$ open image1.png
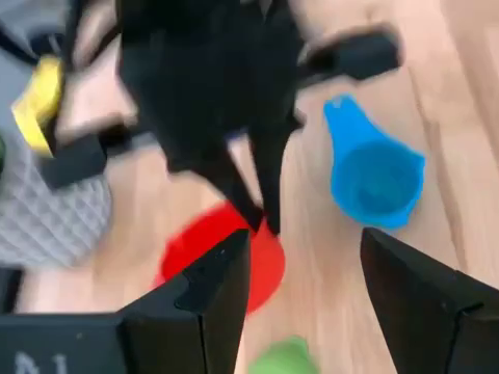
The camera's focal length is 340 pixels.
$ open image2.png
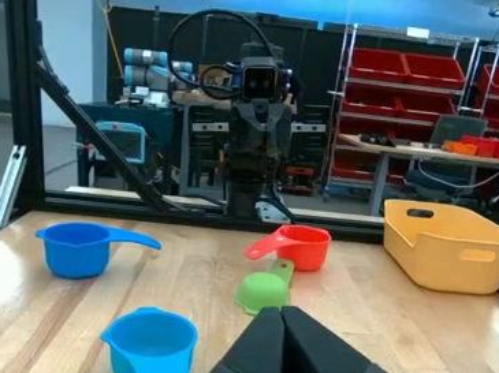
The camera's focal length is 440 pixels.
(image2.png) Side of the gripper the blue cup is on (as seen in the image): left
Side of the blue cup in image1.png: right.
